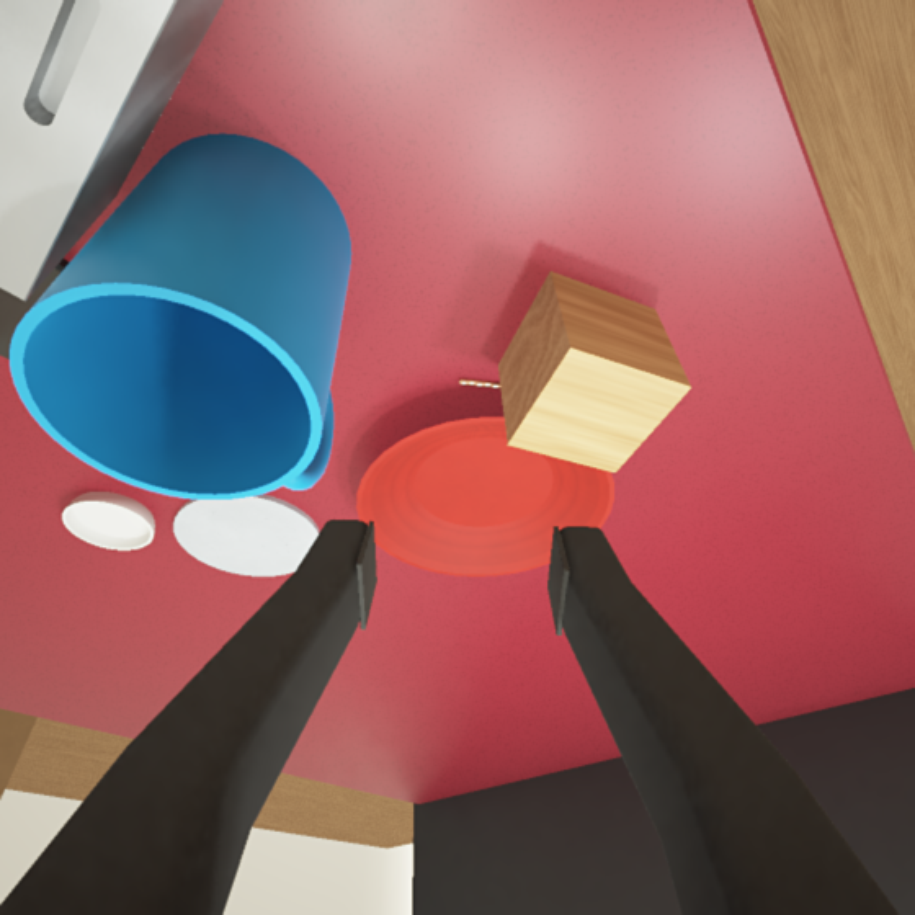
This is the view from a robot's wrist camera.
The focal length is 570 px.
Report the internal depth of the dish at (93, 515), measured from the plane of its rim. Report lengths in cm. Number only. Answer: 0.8
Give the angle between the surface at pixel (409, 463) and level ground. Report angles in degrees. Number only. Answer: 29
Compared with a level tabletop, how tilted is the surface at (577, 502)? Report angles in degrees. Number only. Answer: 33
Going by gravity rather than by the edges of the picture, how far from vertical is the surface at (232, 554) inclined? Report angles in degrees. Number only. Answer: 90
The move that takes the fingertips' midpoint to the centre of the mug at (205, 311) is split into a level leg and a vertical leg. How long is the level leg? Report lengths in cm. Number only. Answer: 8.7
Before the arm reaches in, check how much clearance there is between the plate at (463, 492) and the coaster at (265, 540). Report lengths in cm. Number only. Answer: 4.8
